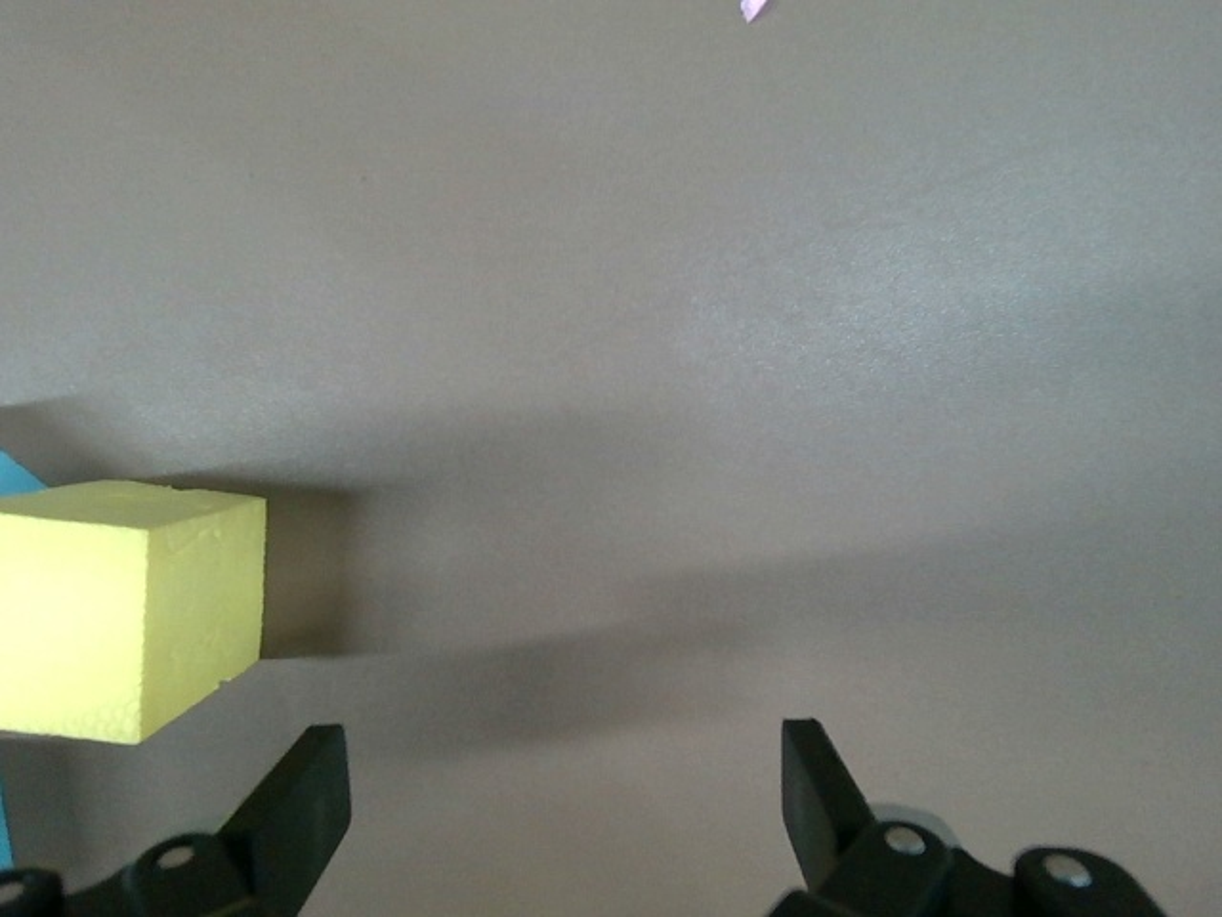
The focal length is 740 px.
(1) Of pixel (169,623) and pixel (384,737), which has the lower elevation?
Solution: pixel (384,737)
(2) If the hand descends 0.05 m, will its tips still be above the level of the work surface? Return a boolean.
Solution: true
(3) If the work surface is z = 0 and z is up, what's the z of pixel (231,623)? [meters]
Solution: roughly 0.019 m
